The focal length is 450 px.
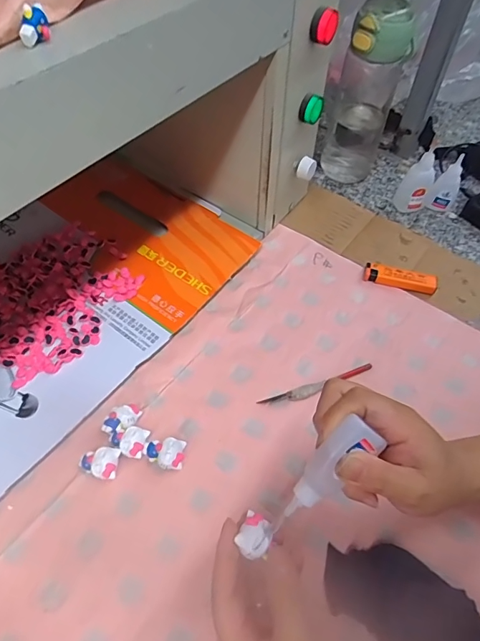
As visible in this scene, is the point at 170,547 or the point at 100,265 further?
the point at 100,265

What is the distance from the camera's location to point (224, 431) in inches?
16.24

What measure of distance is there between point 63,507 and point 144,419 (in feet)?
0.31

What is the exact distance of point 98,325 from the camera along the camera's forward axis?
0.46m

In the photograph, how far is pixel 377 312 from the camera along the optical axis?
492 mm

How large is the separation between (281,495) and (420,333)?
0.23 m

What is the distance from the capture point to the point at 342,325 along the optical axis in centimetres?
48.0

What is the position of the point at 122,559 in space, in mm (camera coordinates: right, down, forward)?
(-91, 186, 346)

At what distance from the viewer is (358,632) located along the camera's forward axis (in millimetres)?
321

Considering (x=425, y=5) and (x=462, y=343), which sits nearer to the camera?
(x=462, y=343)

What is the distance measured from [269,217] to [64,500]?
1.236 ft

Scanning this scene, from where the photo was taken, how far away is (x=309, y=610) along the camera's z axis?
0.33 meters

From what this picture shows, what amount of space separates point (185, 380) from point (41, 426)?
0.13 meters

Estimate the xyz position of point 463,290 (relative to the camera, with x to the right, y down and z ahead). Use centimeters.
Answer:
(25.7, -3.5, 51.1)

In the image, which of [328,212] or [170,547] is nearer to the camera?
[170,547]

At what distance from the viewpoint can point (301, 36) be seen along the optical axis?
0.40m

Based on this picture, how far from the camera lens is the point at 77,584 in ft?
1.11

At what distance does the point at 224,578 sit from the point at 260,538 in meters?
0.03

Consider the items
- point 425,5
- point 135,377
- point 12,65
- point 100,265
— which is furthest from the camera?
point 425,5

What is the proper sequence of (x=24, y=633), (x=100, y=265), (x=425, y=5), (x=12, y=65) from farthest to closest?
(x=425, y=5) > (x=100, y=265) > (x=24, y=633) > (x=12, y=65)

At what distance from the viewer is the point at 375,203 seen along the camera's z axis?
0.61 metres

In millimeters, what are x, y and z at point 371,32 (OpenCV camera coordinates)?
(140, -306, 474)

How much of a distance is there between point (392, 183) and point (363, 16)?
0.22m
